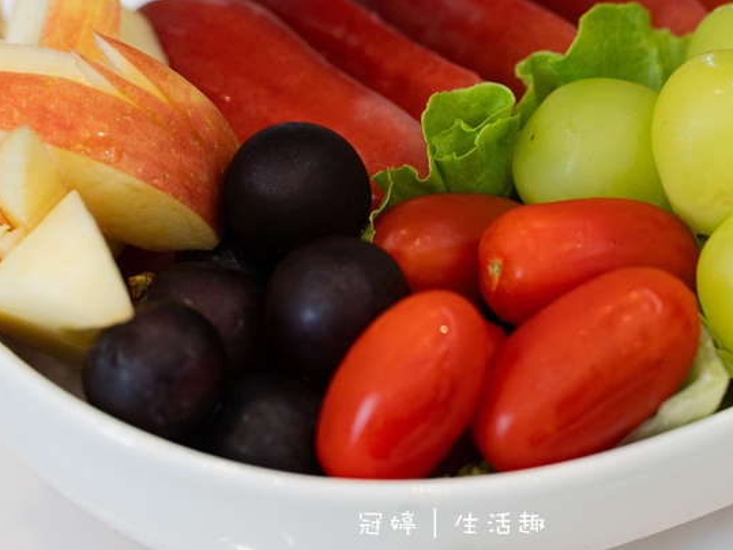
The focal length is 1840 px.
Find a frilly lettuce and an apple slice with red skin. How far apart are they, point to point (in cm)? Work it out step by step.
Frilly lettuce: pixel (500, 119), depth ≈ 31.8 cm
Apple slice with red skin: pixel (61, 113), depth ≈ 29.4 cm
Difference in the image plane ≈ 7.0 cm
Depth difference = 31.8 - 29.4 = 2.4 cm
Total distance = sqrt(difference in the image plane^2 + depth difference^2) = sqrt(7.0^2 + 2.4^2) = 7.4 cm
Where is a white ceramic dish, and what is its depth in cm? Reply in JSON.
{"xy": [568, 490], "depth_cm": 26.9}
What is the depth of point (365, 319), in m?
0.28
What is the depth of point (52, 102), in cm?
29.4
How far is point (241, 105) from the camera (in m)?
0.34
